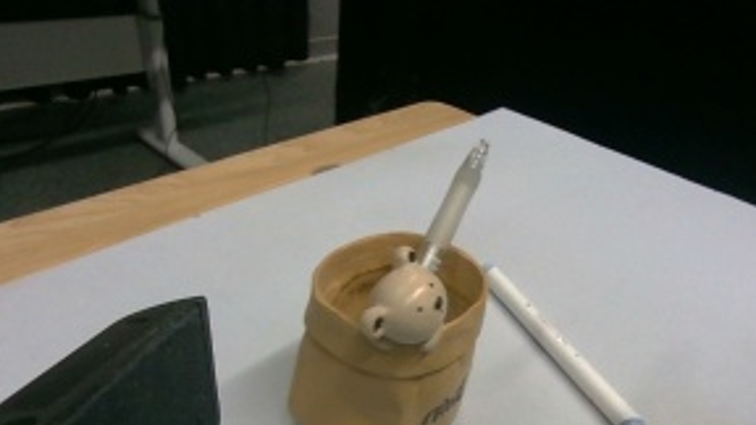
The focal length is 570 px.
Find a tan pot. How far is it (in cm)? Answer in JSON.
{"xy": [374, 402], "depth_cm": 22.1}
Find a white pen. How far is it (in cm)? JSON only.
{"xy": [610, 402], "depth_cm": 29.1}
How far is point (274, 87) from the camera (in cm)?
232.3
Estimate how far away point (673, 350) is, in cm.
34.9
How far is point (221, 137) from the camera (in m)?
1.90
